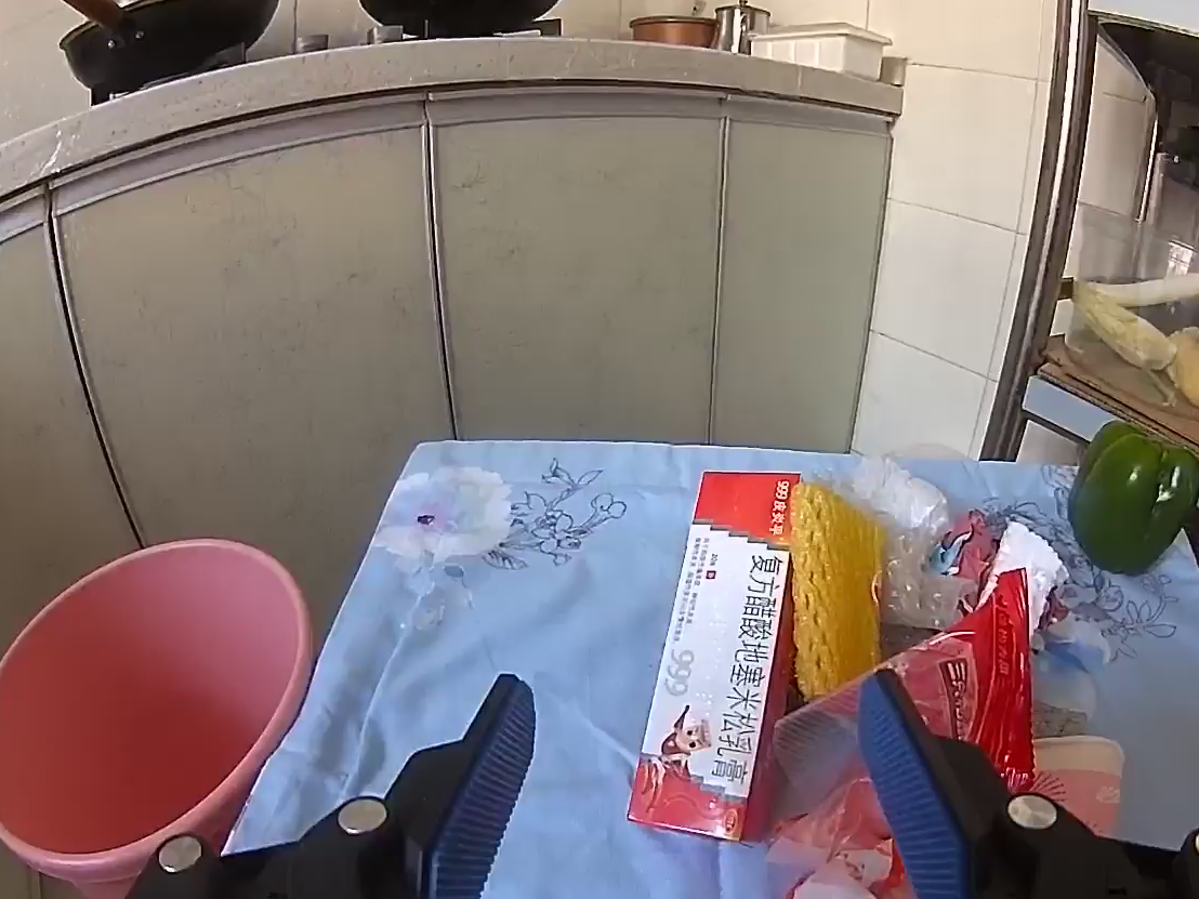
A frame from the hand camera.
What is the Euclidean distance between the pink bin at (148, 722) and the red box at (725, 669)?
A: 75 centimeters B: 143 centimeters C: 39 centimeters

C

From this photo, how wide is the red box?
A: 5 centimeters B: 35 centimeters C: 18 centimeters D: 9 centimeters

A

Along the viewing direction, how far away is the red box?
A: 13 centimeters B: 22 centimeters C: 38 centimeters

B

